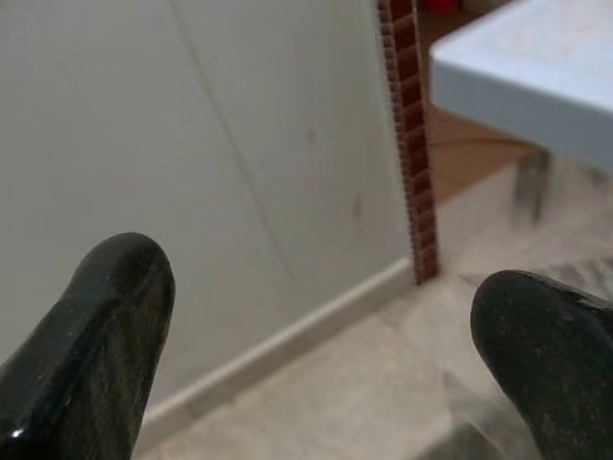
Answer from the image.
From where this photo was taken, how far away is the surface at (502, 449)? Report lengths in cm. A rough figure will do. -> 86 centimetres
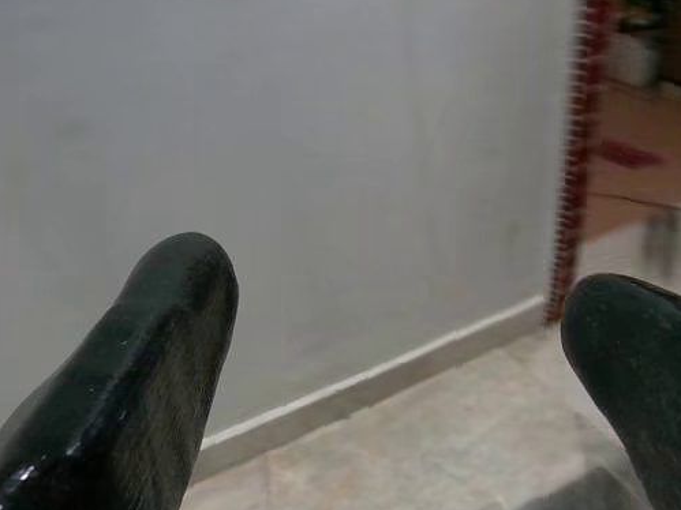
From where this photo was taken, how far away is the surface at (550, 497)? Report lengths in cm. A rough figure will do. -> 90 centimetres
